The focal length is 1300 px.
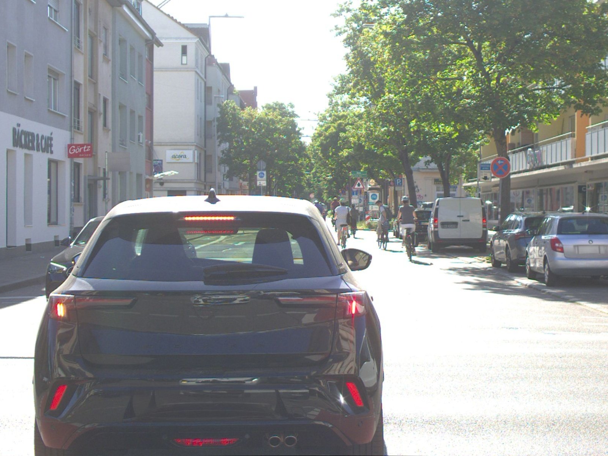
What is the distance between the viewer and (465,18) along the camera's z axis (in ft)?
112

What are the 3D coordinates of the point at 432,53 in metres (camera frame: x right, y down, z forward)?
(4.09, -5.51, 41.40)

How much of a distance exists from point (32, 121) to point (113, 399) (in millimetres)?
30773

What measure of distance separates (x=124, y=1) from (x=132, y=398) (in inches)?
1912

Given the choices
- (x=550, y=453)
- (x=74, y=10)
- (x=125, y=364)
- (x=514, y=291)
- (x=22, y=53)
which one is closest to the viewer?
(x=125, y=364)

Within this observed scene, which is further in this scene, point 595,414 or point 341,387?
point 595,414

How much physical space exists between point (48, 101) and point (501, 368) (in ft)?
93.4

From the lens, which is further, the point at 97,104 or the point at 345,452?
the point at 97,104

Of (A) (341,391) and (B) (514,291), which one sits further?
(B) (514,291)

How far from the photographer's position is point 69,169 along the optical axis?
43.1 meters

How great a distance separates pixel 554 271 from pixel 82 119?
2130 cm

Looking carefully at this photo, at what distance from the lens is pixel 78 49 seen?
43.1 metres

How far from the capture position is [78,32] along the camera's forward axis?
4316cm

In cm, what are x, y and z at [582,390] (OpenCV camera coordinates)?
(226, 131, 1056)

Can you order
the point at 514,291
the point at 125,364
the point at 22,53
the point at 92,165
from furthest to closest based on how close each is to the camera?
the point at 92,165 > the point at 22,53 > the point at 514,291 > the point at 125,364

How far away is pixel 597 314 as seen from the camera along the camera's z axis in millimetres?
19842

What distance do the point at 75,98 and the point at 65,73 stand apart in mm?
1293

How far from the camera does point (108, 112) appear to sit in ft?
163

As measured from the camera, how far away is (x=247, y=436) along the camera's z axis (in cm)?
604

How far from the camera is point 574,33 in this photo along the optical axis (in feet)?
120

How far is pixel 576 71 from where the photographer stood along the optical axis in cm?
3423

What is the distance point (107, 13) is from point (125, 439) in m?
44.9

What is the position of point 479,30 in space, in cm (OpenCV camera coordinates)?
(450, -505, 3343)
